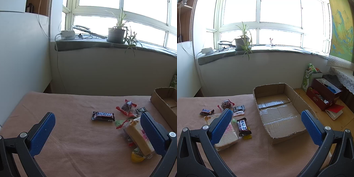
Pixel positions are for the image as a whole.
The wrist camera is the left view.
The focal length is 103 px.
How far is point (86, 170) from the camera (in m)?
0.18
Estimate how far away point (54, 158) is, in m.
0.20
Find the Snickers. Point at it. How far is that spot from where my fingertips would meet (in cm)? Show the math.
Where the fingertips would meet: at (97, 109), depth ≈ 13.1 cm
Snickers: at (103, 116), depth ≈ 33.2 cm
Forward = object depth - fingertip depth = 33.2 - 13.1 = 20.1 cm
Right of the fingertips ≈ 1.9 cm
Down from the fingertips ≈ 7.6 cm
Distance = sqrt(forward^2 + right^2 + down^2) = sqrt(20.1^2 + 1.9^2 + 7.6^2) = 21.6 cm
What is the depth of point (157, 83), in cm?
90.9
